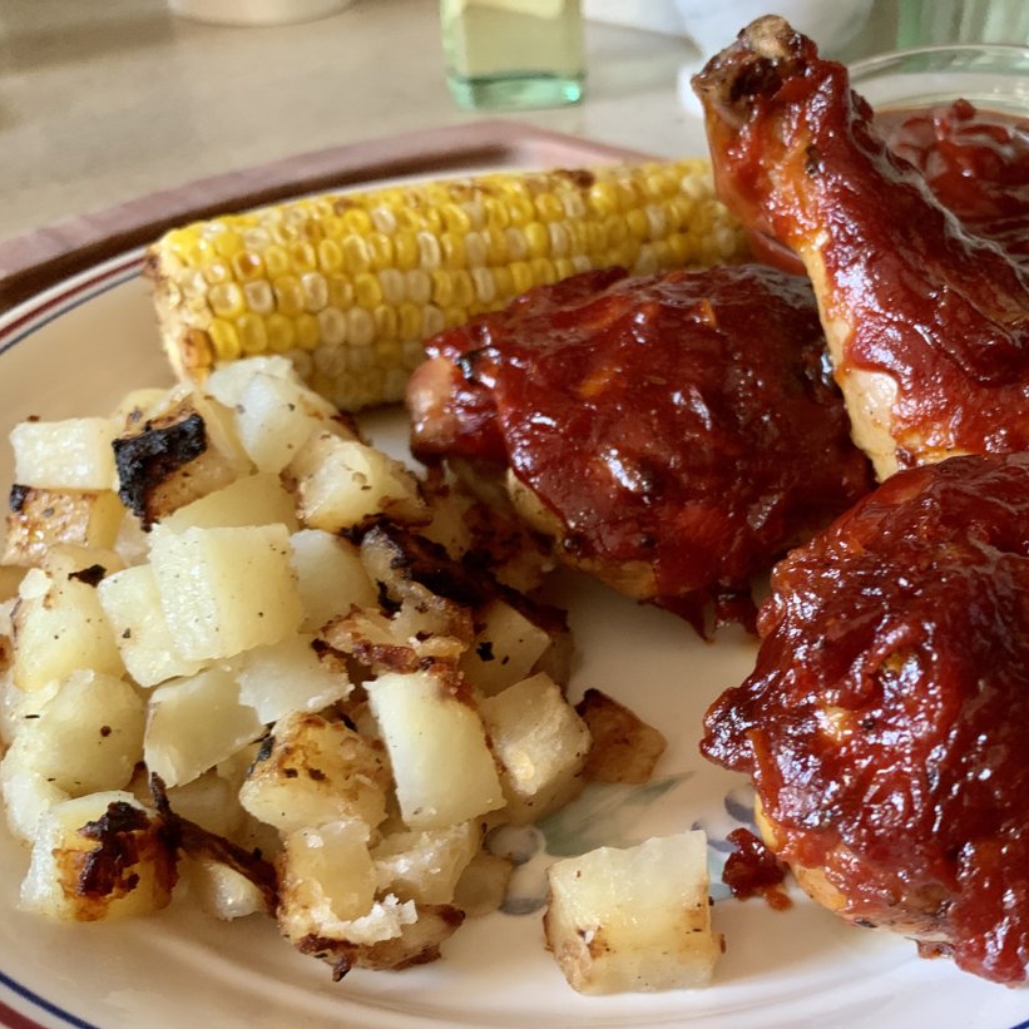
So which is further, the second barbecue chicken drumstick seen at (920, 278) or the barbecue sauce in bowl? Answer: The barbecue sauce in bowl.
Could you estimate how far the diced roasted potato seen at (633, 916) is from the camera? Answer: Around 29.1 cm.
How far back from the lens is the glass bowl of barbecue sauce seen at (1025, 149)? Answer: Around 42.0 cm.
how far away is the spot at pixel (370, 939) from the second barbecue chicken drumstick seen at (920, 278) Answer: Around 16.1 cm.
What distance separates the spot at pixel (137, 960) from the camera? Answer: Around 29.1 cm.
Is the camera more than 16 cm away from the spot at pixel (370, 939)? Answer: Yep.
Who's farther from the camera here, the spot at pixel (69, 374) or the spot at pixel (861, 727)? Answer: The spot at pixel (69, 374).
